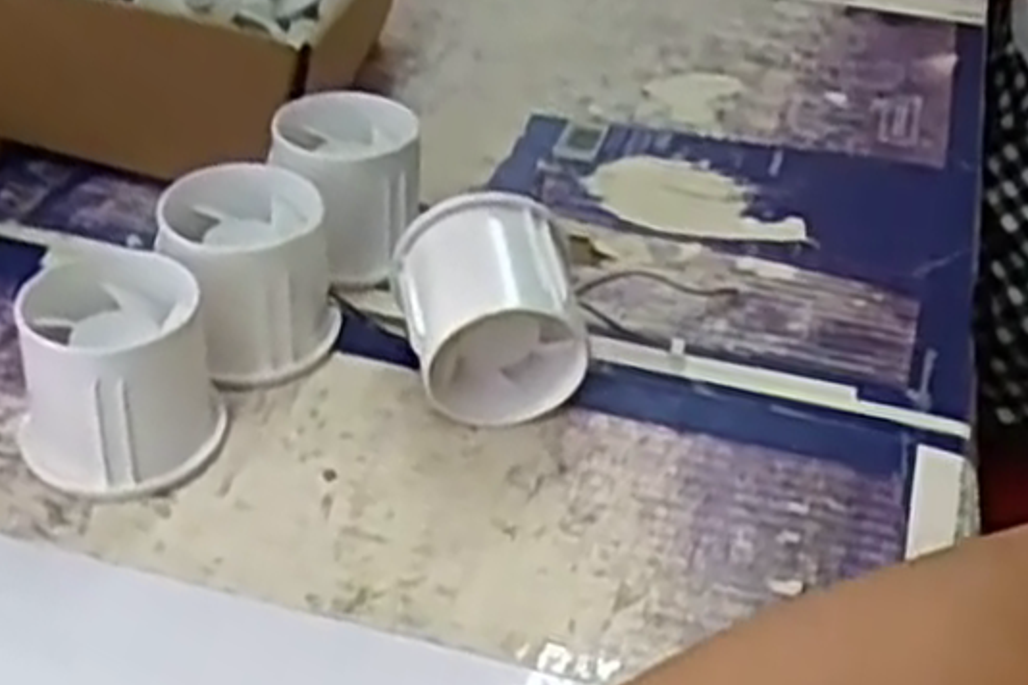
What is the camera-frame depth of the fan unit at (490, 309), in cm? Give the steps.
Edge pixels: (458, 196), (523, 423)
Real size across the view ≈ 7.4 cm
Size in the image = sqrt((523 - 458)^2 + (423 - 196)^2) = 236 px
Focal length ≈ 1460 px
Depth = focal length * real size / size in the image = 1460 * 7.4 / 236 = 45.8 cm
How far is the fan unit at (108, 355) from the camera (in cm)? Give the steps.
Edge pixels: (106, 242), (106, 498)
Real size across the view ≈ 7.5 cm
Size in the image = 498 - 242 = 256 px
Depth = focal length * real size / size in the image = 1460 * 7.5 / 256 = 42.8 cm
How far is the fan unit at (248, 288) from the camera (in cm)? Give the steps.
Edge pixels: (248, 161), (248, 387)
Real size across the view ≈ 7.3 cm
Size in the image = 387 - 161 = 226 px
Depth = focal length * real size / size in the image = 1460 * 7.3 / 226 = 47.2 cm
